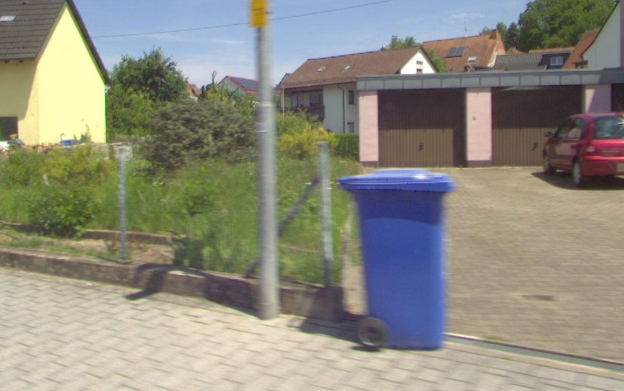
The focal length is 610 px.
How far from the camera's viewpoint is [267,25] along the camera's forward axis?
424 cm

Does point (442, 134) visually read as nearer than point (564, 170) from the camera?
No

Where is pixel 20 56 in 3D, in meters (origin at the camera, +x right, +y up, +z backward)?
(-10.95, 4.98, -22.02)

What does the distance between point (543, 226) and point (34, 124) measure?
2025 cm

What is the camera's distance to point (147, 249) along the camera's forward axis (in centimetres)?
645

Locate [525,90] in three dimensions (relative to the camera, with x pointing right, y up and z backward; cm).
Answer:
(593, 283, -1714)

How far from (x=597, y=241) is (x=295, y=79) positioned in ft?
185

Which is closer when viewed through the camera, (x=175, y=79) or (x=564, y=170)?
(x=564, y=170)

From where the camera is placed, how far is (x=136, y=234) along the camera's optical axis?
6509 millimetres

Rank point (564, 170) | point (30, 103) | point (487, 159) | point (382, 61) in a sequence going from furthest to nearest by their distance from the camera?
point (382, 61) > point (30, 103) > point (487, 159) > point (564, 170)

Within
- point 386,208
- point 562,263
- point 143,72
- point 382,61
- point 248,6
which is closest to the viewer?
point 386,208

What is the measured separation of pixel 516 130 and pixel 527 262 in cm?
1179

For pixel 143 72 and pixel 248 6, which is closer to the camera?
pixel 248 6

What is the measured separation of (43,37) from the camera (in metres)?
22.7

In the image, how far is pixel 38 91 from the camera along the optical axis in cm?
2268

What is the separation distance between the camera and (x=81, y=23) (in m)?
25.7

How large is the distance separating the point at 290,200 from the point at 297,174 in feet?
12.5

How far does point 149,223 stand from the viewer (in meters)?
7.54

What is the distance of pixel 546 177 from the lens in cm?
1456

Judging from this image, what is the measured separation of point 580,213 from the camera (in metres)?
9.26

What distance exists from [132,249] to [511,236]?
15.0ft

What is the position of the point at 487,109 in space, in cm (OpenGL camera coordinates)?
(483, 230, -1702)

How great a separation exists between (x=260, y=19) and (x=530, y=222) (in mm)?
5704
